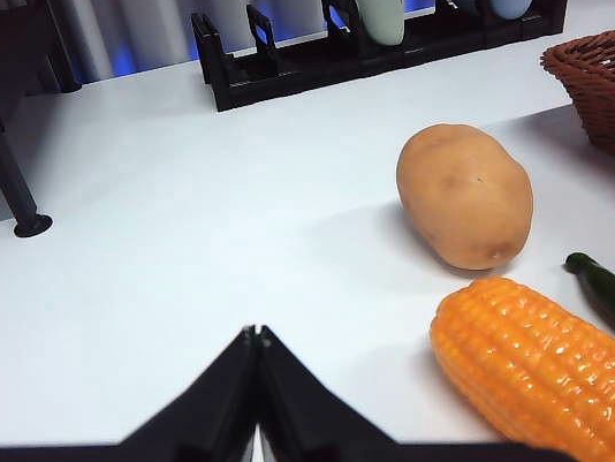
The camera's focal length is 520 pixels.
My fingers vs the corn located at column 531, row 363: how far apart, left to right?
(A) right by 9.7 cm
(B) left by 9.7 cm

A

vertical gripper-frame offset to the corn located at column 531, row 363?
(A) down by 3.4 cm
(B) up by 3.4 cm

A

